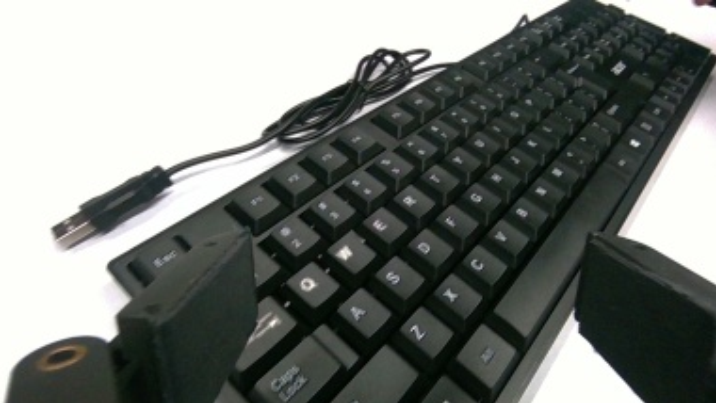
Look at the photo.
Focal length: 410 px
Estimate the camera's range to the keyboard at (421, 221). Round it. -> 0.17 metres.
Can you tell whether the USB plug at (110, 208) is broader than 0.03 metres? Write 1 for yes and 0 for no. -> 0
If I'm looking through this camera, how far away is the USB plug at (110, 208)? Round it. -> 0.16 metres.
